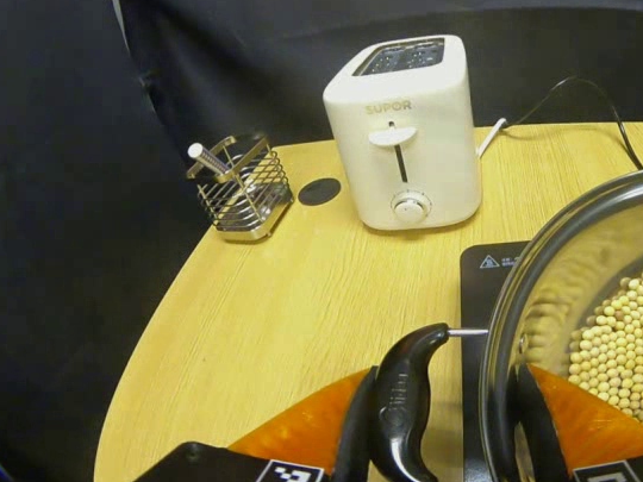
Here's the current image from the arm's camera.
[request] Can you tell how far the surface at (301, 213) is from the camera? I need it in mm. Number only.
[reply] 426
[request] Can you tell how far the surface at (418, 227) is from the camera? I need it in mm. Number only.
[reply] 335
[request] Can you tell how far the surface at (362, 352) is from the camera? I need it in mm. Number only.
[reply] 263
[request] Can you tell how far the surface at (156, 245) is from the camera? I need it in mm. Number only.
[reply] 670
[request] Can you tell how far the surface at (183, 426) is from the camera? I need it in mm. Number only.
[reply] 255
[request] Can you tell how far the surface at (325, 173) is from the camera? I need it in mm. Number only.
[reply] 486
